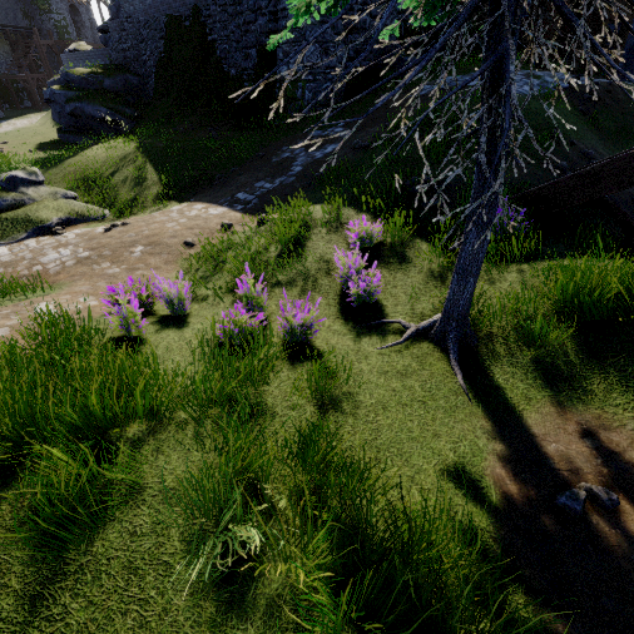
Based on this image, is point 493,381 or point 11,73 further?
point 11,73

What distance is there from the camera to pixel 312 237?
7677 mm

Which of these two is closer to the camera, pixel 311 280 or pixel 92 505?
pixel 92 505

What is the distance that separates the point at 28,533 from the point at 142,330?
3.20 m

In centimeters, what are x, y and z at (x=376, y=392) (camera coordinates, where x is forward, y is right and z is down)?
(438, 67, 85)

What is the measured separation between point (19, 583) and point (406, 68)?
15.1 ft

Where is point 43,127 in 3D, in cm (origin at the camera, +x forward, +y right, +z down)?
(3482, -2231, -1535)

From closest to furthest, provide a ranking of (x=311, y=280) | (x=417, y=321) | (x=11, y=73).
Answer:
(x=417, y=321) → (x=311, y=280) → (x=11, y=73)

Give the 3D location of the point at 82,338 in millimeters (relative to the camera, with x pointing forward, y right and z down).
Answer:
(4941, -2832, 284)

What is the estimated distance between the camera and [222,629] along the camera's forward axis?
2228 millimetres

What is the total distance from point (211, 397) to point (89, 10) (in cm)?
7466

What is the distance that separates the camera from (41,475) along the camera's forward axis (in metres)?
2.96

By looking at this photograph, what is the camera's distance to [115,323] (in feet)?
17.5

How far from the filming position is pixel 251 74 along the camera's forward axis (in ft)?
58.0

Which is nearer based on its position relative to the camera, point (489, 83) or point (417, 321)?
point (489, 83)

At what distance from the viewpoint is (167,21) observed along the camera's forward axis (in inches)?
867

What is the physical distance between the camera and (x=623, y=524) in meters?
2.89

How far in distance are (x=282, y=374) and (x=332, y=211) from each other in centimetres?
469

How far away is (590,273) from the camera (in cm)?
454

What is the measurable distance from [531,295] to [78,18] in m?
72.8

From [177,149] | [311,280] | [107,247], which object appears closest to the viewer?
[311,280]

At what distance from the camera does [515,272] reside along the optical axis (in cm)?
569

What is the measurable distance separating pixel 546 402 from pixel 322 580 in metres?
2.91
